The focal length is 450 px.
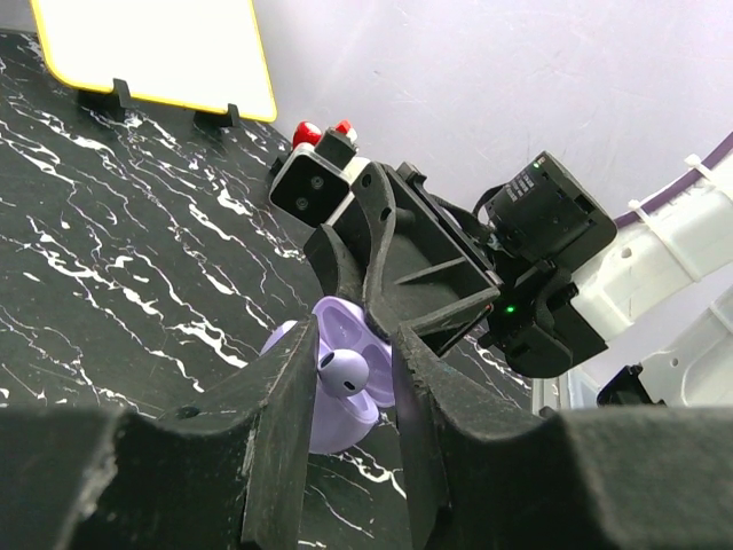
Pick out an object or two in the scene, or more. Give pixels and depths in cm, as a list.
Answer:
- purple earbud (341, 372): 14.5 cm
- case (335, 426): 15.1 cm

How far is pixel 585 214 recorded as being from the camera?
0.264 meters

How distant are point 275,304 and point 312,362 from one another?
0.278 m

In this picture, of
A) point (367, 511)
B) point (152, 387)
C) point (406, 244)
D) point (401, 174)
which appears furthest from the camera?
point (367, 511)

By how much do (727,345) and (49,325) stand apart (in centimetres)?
48.0

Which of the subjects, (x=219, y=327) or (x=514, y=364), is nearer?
(x=514, y=364)

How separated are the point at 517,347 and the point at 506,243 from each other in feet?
0.249

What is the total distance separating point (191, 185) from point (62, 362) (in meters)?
0.246

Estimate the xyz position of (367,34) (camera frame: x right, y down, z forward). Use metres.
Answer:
(0.013, -0.346, 0.635)

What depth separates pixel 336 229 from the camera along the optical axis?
27.4 centimetres

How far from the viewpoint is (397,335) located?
0.132 meters

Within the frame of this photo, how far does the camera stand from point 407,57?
0.626 m

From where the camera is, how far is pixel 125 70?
461mm

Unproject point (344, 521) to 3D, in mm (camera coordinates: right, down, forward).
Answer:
(-9, 160, 293)

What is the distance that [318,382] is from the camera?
0.147 m

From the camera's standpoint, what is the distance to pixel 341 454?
331 mm

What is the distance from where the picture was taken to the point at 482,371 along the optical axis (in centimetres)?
53.4

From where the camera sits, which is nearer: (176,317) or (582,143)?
(176,317)
